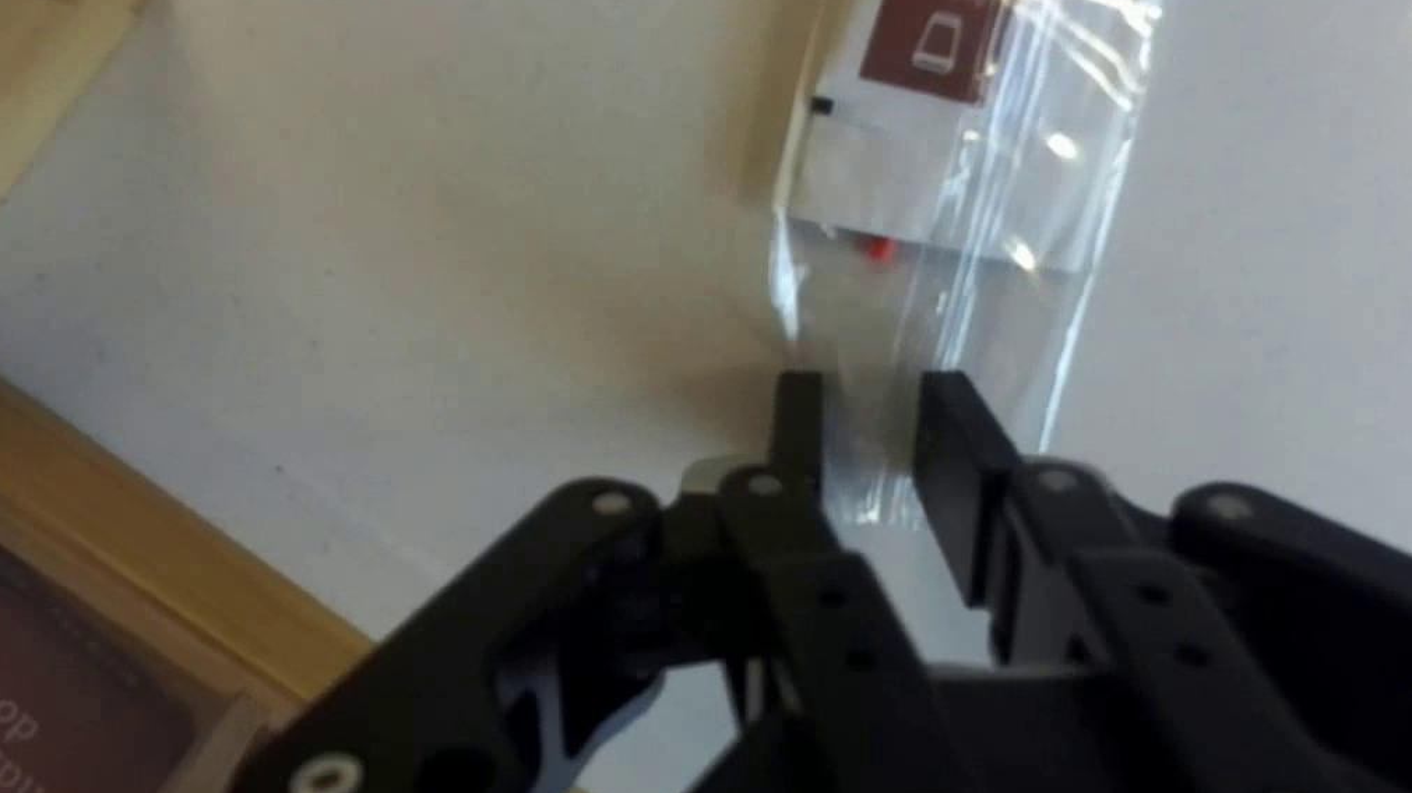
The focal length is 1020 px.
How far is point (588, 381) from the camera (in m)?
0.172
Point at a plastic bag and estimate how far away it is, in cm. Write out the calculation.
Position in the image: (976, 60)
Edges: (797, 98), (1119, 187)
Span in the image = √((1119 - 797)² + (187 - 98)²) = 334 px
Physical span ≈ 5.5 cm
Depth = focal length × physical span / span in the image = 1020 × 5.5 / 334 = 16.8 cm
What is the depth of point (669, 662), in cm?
12.1
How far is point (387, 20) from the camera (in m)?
0.158
